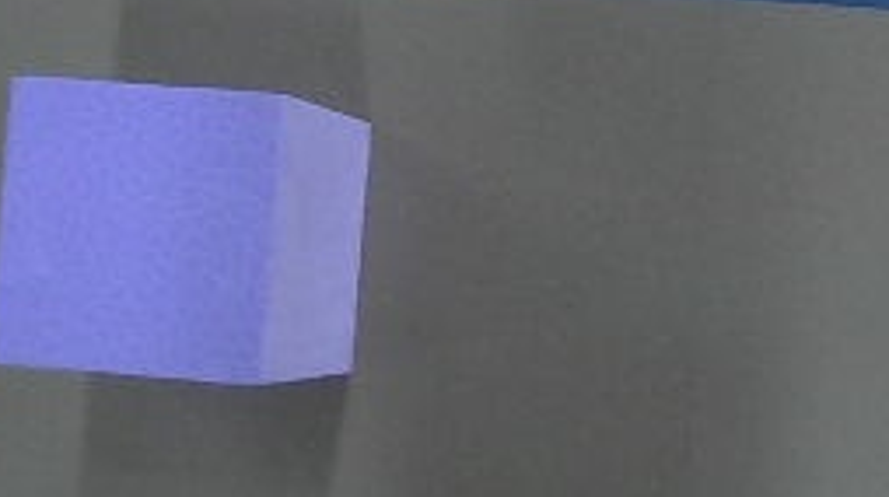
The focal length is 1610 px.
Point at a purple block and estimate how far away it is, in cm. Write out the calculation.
Position in the image: (176, 243)
Edge pixels: (0, 218), (360, 247)
Span in pixels = √((360 − 0)² + (247 − 218)²) = 361 px
True span ≈ 8.0 cm
Distance from the camera = focal length × true span ÷ span in pixels = 1610 × 8.0 ÷ 361 = 35.7 cm
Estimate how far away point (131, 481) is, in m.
0.396
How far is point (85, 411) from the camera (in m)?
0.399
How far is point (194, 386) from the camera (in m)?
0.396
